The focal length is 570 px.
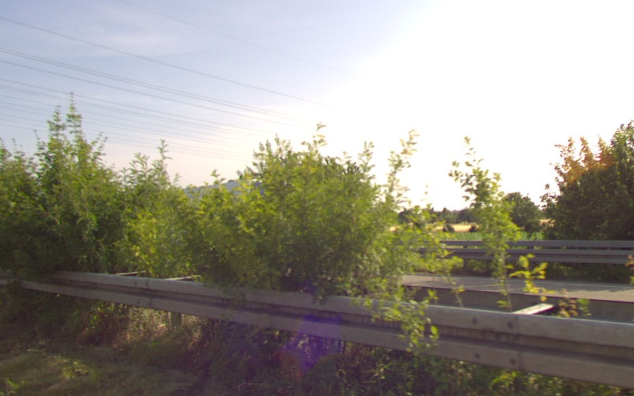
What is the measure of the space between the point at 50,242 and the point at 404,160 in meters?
4.88

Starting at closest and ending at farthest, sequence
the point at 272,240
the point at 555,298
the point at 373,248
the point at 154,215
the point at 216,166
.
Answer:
1. the point at 555,298
2. the point at 373,248
3. the point at 272,240
4. the point at 216,166
5. the point at 154,215

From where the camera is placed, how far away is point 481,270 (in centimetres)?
347

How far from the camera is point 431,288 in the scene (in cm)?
405

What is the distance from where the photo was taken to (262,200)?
4348mm

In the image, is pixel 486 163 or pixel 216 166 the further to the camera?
pixel 216 166

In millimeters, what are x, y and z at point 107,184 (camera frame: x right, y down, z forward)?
(-2500, -152, 7240)

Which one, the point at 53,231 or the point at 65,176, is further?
the point at 65,176

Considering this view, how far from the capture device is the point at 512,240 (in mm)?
3935

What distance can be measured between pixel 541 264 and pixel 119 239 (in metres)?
4.65

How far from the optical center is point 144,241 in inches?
242

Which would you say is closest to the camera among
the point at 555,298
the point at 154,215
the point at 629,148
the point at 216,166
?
the point at 555,298

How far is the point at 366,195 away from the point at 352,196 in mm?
185

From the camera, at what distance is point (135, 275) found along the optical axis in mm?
7275

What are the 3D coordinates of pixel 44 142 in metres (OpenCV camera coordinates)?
(-3.40, -0.66, 7.65)

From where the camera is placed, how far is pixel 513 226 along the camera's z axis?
390 cm

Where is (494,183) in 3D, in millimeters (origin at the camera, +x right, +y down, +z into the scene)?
(1194, -94, 3751)

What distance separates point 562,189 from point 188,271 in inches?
1624

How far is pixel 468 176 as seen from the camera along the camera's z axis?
384cm

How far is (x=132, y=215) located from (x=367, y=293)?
5158 millimetres

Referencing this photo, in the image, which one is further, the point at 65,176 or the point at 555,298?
the point at 65,176

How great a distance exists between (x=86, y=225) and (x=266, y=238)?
352cm

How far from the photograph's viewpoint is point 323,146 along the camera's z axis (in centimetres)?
395
